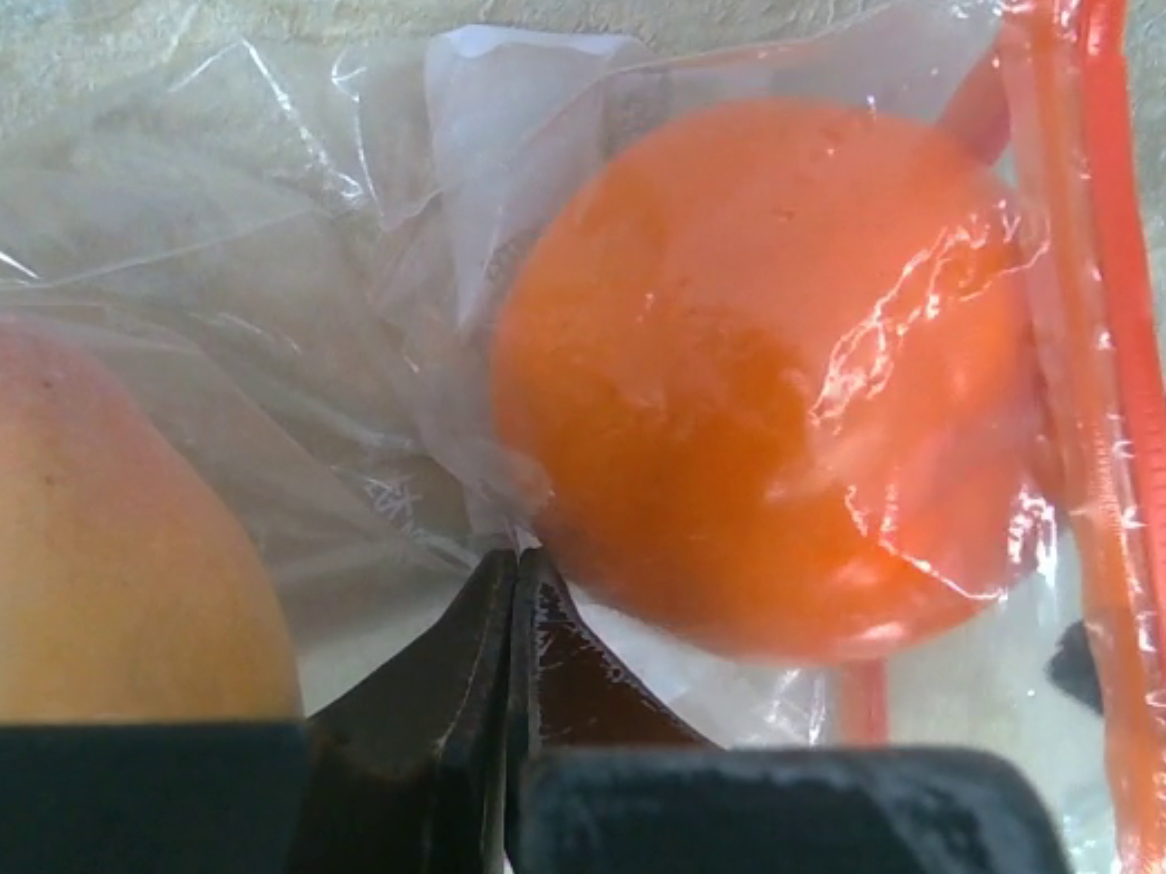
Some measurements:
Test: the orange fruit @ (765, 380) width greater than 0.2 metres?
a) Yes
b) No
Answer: b
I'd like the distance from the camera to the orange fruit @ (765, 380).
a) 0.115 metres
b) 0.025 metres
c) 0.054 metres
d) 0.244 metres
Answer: a
